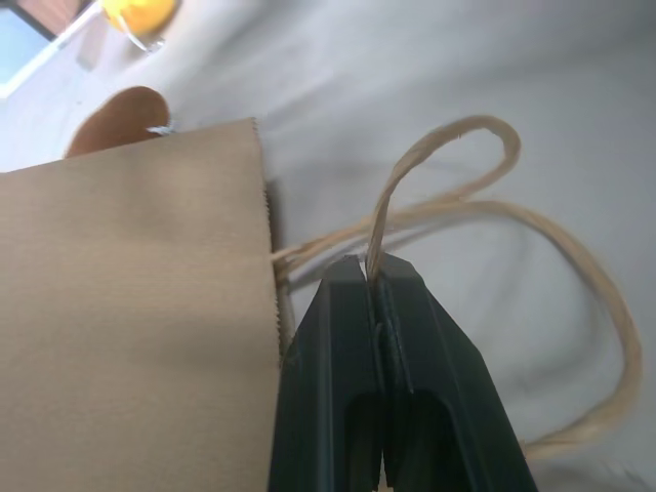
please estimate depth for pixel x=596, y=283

About 9 centimetres.

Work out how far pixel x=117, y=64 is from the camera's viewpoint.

About 39 centimetres.

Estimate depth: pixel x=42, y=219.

About 15 centimetres.

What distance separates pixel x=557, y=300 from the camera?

About 9 centimetres.

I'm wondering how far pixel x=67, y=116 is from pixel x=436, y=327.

About 45 centimetres.

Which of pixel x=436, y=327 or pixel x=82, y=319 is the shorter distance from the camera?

Pixel x=436, y=327.

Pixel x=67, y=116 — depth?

About 39 centimetres.

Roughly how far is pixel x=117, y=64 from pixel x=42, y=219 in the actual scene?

About 31 centimetres.

